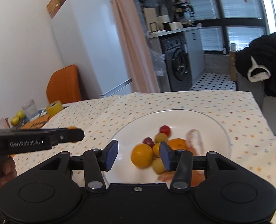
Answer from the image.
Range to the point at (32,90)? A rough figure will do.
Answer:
44 in
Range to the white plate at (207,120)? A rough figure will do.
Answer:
10 in
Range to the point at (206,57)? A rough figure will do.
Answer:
91 in
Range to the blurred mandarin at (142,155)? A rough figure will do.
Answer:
9 in
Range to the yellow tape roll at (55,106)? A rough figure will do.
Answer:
22 in
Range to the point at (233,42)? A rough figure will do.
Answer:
75 in
